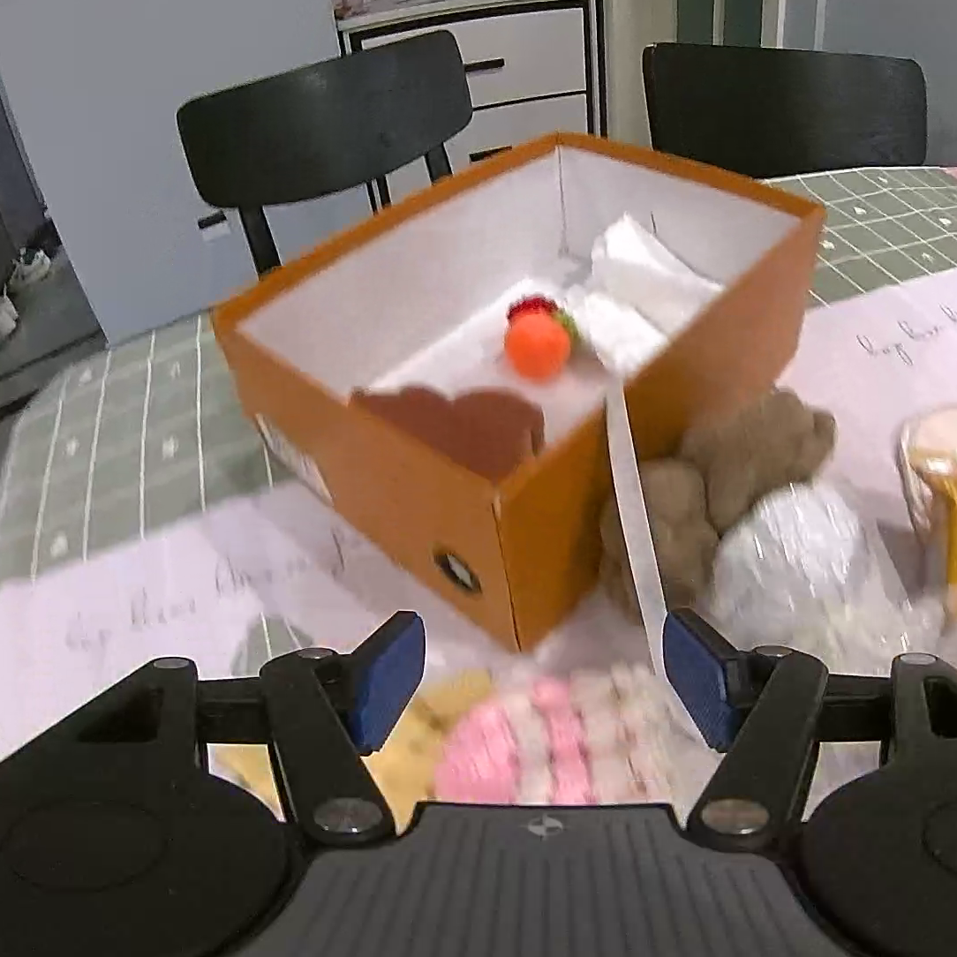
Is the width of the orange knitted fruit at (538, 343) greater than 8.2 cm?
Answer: no
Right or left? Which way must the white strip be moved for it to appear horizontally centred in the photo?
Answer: left
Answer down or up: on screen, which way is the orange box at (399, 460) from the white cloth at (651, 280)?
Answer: down
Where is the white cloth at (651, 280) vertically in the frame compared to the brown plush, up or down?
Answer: up
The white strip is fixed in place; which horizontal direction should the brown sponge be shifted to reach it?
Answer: right
